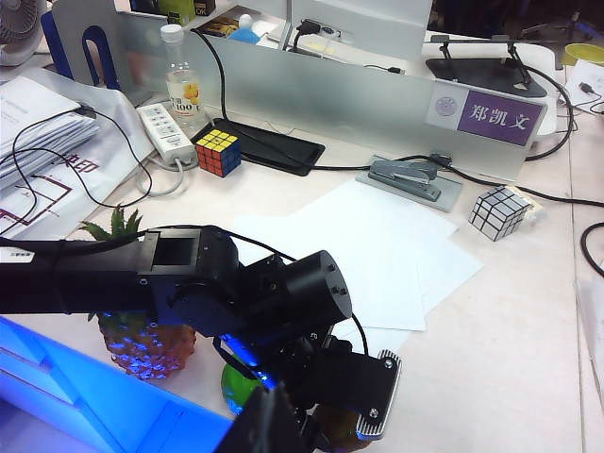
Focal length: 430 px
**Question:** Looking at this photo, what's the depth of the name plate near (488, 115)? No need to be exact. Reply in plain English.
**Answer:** It's roughly 753 millimeters from the lens.

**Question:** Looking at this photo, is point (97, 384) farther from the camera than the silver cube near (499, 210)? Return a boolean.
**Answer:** true

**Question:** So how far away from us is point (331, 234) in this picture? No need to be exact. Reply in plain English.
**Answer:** Approximately 715 millimeters.

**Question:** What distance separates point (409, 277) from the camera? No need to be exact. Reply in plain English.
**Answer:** The camera is 653 millimeters from point (409, 277).

